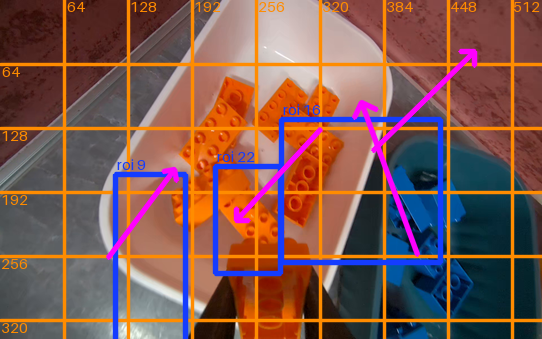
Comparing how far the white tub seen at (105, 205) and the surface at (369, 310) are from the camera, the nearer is the white tub seen at (105, 205).
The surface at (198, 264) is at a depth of 0.161 meters.
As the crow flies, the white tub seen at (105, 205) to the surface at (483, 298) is 0.350 meters.
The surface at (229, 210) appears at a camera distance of 0.172 meters.
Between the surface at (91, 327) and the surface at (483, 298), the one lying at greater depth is the surface at (483, 298).
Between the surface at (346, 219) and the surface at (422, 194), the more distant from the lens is the surface at (422, 194).
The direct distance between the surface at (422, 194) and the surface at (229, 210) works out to 0.210 meters.
